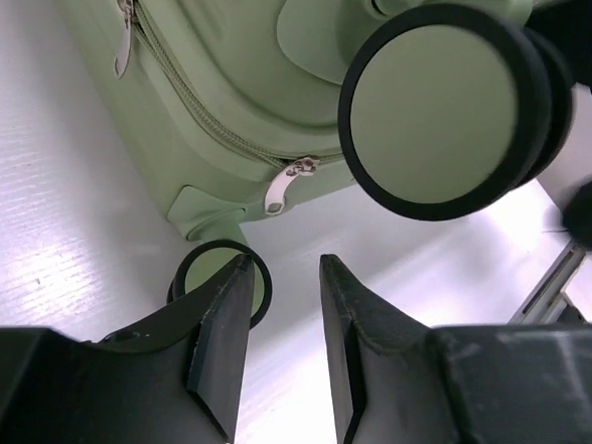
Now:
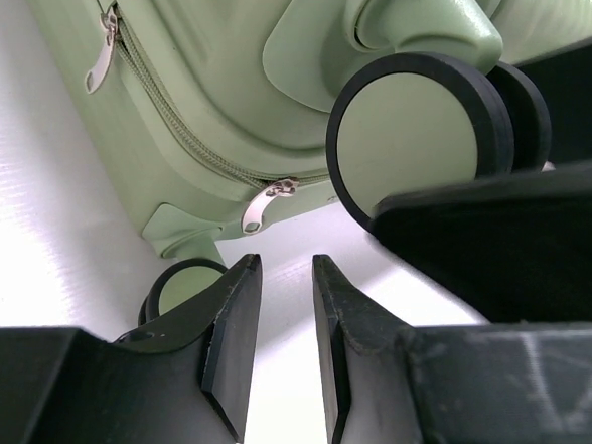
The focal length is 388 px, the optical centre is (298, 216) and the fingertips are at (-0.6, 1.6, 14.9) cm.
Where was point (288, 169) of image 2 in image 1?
[308, 147]
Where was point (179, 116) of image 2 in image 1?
[197, 96]
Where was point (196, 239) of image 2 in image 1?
[220, 220]
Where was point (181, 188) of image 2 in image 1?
[203, 170]
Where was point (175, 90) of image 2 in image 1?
[192, 70]
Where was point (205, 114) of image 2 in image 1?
[222, 93]
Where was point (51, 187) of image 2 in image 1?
[78, 174]
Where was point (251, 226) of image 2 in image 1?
[273, 206]
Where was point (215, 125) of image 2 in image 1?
[233, 104]
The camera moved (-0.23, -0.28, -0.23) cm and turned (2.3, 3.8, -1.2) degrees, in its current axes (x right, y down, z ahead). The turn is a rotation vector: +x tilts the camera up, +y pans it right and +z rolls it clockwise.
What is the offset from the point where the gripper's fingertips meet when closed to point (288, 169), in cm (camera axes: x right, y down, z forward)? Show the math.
In image 1: (308, 147)
Lens distortion: small
Corrected for the turn = (308, 147) rotated by (-2.3, -3.8, 1.2) degrees = (284, 163)
Parallax in y = 163 − 169 = -6 px, too small to triangulate
Estimated depth ≈ 18.9 cm
Right of the camera = (x − centre x) × depth / focal length = (288 − 298) × 18.9 / 388 = -0.5 cm
Down from the camera = (y − centre y) × depth / focal length = (169 − 216) × 18.9 / 388 = -2.3 cm
Offset = (right, down, depth) − fingertips = (-0.5, -2.3, 18.9) − (-0.6, 1.6, 14.9) = (0.1, -3.9, 4.0) cm
Would the fingertips close on that exact spot? no
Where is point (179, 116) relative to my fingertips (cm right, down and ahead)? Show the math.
In image 1: (197, 96)
Lens distortion: small
Corrected for the turn = (197, 96) rotated by (-2.3, -3.8, 1.2) degrees = (173, 108)
Parallax in y = 108 − 116 = -8 px, too small to triangulate
Estimated depth ≈ 17.1 cm
Right of the camera = (x − centre x) × depth / focal length = (179 − 298) × 17.1 / 388 = -5.2 cm
Down from the camera = (y − centre y) × depth / focal length = (116 − 216) × 17.1 / 388 = -4.4 cm
Offset = (right, down, depth) − fingertips = (-5.2, -4.4, 17.1) − (-0.6, 1.6, 14.9) = (-4.6, -6.0, 2.2) cm
Would the fingertips close on that exact spot? no
